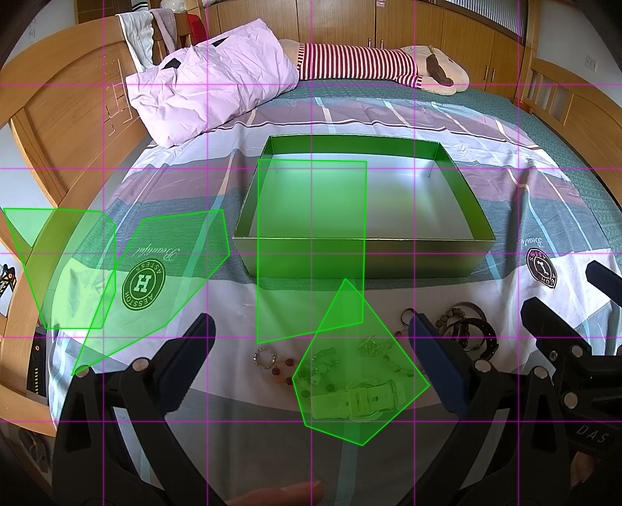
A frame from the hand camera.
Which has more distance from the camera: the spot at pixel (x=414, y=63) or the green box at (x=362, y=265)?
The spot at pixel (x=414, y=63) is the more distant one.

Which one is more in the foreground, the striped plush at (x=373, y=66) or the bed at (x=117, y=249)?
Pretty sure it's the bed.

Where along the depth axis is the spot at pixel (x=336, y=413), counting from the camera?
Close to 15.0 centimetres.

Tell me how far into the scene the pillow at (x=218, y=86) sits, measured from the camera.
I'd say 49.4 centimetres.

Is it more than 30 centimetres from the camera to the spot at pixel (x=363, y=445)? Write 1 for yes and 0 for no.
0

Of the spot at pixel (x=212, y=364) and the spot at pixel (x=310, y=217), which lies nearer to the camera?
The spot at pixel (x=212, y=364) is closer to the camera.

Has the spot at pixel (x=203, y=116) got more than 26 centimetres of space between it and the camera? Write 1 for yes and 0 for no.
1

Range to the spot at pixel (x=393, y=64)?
Close to 75.0 centimetres.

